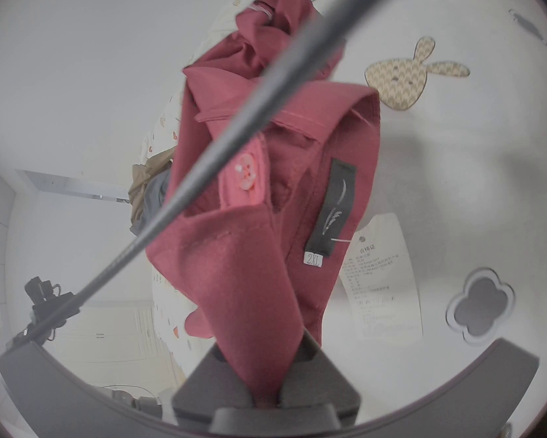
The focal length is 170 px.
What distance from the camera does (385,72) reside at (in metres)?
0.098

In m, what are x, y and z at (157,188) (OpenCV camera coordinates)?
(-0.377, -0.096, 0.481)

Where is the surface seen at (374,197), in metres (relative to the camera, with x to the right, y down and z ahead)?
(0.073, -0.014, 0.112)

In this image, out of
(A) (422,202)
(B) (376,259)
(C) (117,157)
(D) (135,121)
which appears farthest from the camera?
(C) (117,157)

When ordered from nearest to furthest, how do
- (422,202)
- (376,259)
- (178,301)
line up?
(422,202) < (376,259) < (178,301)

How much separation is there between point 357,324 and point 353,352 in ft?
0.086

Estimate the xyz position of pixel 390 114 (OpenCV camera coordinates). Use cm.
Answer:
(9.0, -7.7, 10.1)

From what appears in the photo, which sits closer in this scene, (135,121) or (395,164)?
(395,164)

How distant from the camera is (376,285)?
4.20 inches

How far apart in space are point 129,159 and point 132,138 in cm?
34.9

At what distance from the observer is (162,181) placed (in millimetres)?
492

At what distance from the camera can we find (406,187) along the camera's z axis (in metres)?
0.096

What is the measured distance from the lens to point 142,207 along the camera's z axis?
511 mm

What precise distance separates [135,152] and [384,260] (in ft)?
6.058

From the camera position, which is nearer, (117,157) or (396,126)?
(396,126)

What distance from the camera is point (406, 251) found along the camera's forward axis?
0.310 ft

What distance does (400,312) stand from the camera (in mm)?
92

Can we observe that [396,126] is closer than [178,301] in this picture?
Yes

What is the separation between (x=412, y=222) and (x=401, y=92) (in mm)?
98

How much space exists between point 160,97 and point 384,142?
49.28 inches

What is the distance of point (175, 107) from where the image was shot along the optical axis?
0.537 meters

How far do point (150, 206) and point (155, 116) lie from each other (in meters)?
0.908

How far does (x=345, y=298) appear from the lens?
0.400ft
